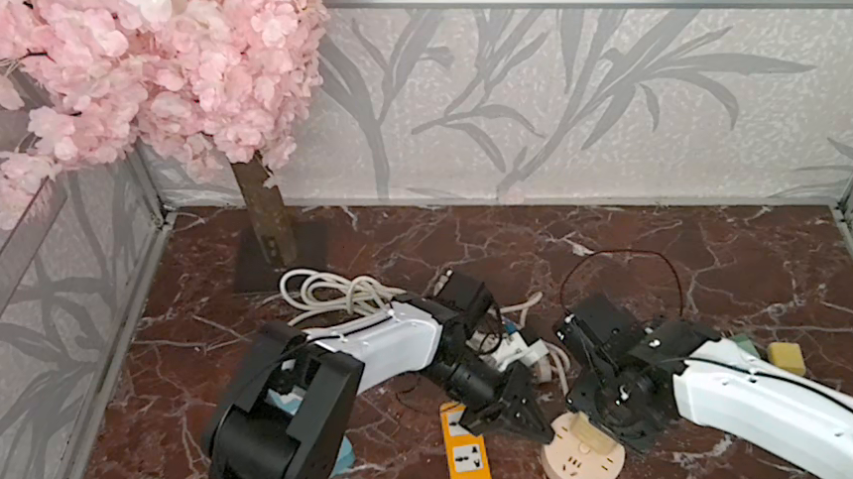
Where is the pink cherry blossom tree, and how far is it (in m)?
(167, 6), 0.592 m
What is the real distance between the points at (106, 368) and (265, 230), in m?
0.314
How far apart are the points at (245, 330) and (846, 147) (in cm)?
99.1
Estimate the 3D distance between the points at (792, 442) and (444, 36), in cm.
73.5
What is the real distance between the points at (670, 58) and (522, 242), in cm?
35.8
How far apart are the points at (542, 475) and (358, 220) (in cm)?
52.6
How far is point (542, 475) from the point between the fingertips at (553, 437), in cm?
6.6
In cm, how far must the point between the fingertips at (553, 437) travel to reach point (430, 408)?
18.5
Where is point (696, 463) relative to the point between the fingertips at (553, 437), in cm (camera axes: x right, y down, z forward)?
19.1, 4.6, 5.4
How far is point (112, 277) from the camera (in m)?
1.146
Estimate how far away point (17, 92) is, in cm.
70.2
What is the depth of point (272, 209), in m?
1.049
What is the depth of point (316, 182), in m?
1.239
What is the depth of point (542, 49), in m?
1.057
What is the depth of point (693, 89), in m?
1.112
